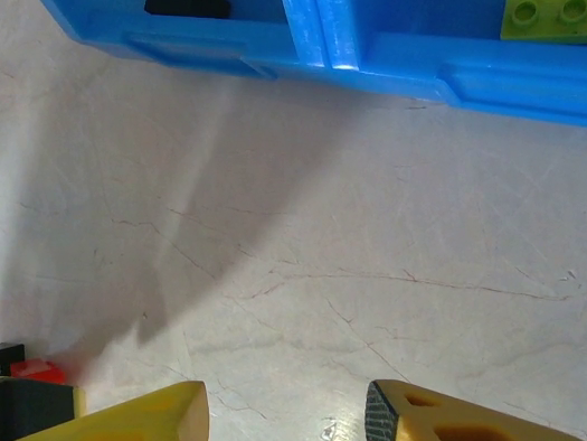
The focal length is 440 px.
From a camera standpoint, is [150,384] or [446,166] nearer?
[446,166]

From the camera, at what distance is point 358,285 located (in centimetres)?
21.8

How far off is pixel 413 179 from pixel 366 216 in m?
0.03

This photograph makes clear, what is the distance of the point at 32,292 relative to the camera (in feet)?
1.09

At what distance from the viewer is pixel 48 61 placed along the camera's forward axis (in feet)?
1.06

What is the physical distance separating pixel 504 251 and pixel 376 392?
5.20 inches

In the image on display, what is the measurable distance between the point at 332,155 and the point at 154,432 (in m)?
0.18

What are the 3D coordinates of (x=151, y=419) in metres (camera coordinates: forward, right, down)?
(0.071, -0.024, 0.033)

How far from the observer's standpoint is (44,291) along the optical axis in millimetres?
325

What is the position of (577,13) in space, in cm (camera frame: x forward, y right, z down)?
(16.9, 10.6, -7.7)

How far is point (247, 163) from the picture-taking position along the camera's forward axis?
24.7 cm

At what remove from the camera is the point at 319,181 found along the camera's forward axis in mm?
228

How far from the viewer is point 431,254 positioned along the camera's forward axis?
203mm

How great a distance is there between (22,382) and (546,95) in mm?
265

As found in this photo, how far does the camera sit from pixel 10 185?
34.4 cm

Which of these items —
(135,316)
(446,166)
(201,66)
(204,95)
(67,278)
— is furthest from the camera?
(67,278)

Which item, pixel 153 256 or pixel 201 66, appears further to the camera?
pixel 153 256

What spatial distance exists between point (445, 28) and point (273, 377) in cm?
19.2

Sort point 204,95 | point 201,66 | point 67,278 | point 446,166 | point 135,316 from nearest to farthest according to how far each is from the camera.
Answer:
point 446,166, point 201,66, point 204,95, point 135,316, point 67,278

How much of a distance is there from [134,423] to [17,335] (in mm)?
339

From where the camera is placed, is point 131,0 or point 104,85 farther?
point 104,85

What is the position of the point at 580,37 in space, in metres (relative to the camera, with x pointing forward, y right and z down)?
(0.169, 0.108, -0.068)

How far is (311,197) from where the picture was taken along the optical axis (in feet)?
0.75
